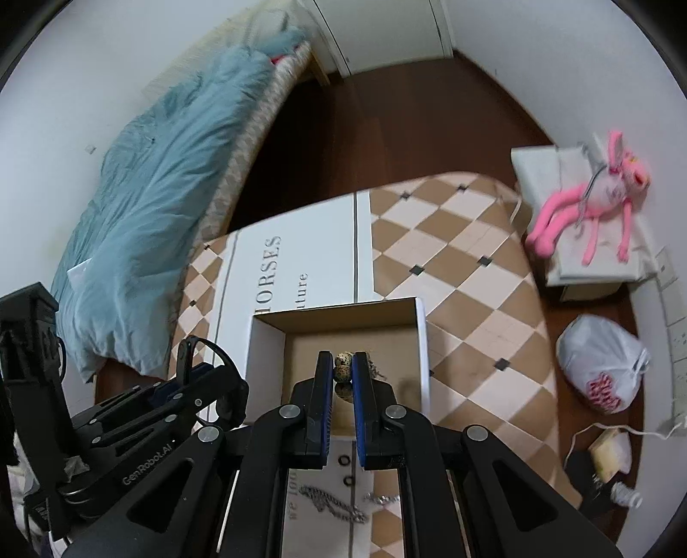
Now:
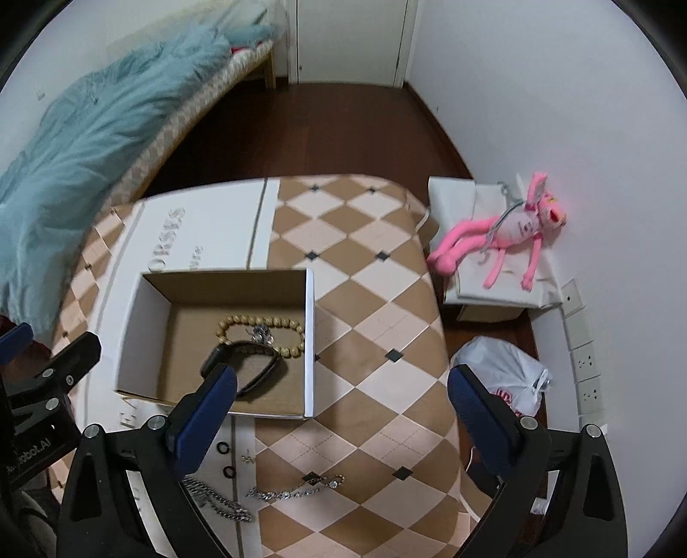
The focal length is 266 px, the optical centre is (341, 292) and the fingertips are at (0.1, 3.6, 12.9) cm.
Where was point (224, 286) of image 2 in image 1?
[336, 316]
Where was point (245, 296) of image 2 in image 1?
[357, 322]
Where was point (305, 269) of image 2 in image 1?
[414, 297]
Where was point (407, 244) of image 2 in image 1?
[507, 243]
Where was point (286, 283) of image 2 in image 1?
[396, 308]
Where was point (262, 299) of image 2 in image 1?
[374, 323]
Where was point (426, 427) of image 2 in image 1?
[528, 433]
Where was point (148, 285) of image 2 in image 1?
[261, 323]
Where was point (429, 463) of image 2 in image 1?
[529, 464]
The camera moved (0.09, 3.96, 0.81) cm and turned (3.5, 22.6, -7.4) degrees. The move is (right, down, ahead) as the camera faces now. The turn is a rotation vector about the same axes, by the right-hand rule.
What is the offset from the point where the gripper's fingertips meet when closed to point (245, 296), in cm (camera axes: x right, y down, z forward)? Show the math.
Match in image 1: (357, 322)
Lens distortion: small
Corrected for the turn = (357, 322) rotated by (-3.5, -22.6, 7.4) degrees = (243, 336)
Shift in y = 336 − 296 = 40 px
Pixels from centre = 336 − 292 = 44 px
Depth = (focal length × move down − pixels from centre × move ahead) / shift = (266 × 3.96 − 44 × 0.81) / 40 = (1053.36 − 35.64) / 40 = 1017.72 / 40 = 25.4 cm
Right of the camera ≈ -9.6 cm
Down from the camera ≈ 0.5 cm
From the fingertips = (right, down, depth) − fingertips = (-9.6, 0.5, 25.4) − (0.1, 3.6, 12.9) = (-9.7, -3.1, 12.5) cm
Between the fingers? no
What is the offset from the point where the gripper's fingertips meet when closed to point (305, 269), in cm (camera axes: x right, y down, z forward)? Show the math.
Match in image 1: (414, 297)
Lens distortion: small
Corrected for the turn = (414, 297) rotated by (-3.5, -22.6, 7.4) degrees = (305, 316)
Shift in y = 316 − 269 = 47 px
Pixels from centre = 316 − 292 = 24 px
Depth = (focal length × move down − pixels from centre × move ahead) / shift = (266 × 3.96 − 24 × 0.81) / 47 = (1053.36 − 19.44) / 47 = 1033.92 / 47 = 22.0 cm
Right of the camera = (x − centre x) × depth / focal length = (305 − 341) × 22.0 / 266 = -3.0 cm
Down from the camera = (y − centre y) × depth / focal length = (269 − 292) × 22.0 / 266 = -1.9 cm
From the fingertips = (right, down, depth) − fingertips = (-3.0, -1.9, 22.0) − (0.1, 3.6, 12.9) = (-3.1, -5.5, 9.1) cm
Between the fingers? no
